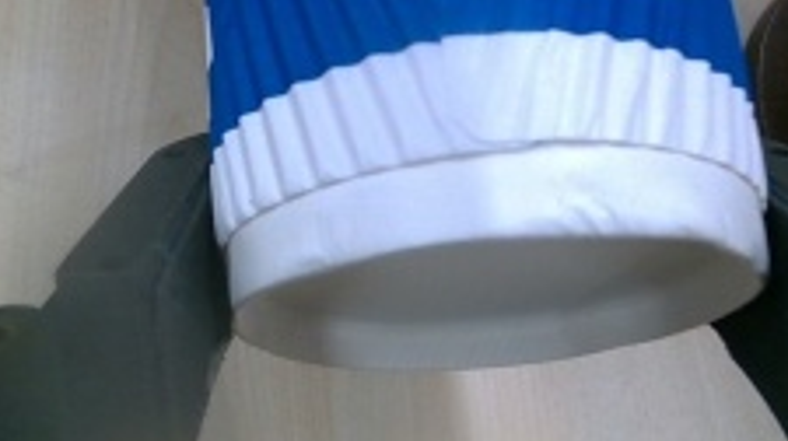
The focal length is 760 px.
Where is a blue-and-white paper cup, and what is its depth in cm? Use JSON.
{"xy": [488, 162], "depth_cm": 6.1}
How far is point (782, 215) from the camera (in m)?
0.079
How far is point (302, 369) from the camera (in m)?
0.188
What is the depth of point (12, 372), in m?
0.060
